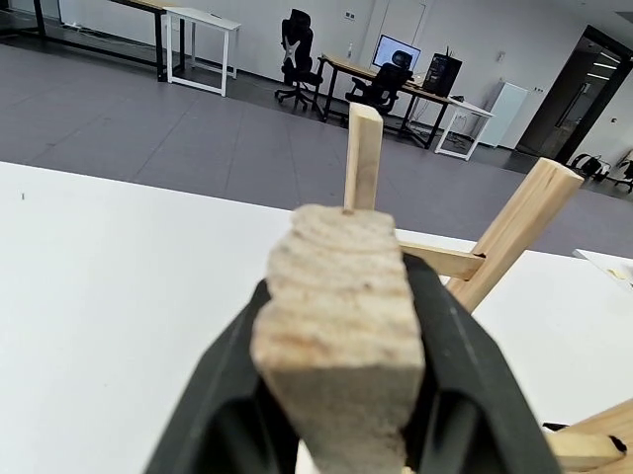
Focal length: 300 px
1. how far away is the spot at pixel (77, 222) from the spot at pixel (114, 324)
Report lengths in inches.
~6 inches
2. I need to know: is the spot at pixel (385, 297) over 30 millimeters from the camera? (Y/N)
Y
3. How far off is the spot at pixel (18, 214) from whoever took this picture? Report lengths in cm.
~34 centimeters
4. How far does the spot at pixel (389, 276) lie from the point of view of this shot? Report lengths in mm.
~67 millimeters
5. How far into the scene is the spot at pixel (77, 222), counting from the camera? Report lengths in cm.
~36 centimeters
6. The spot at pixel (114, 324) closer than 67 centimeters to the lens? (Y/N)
Y
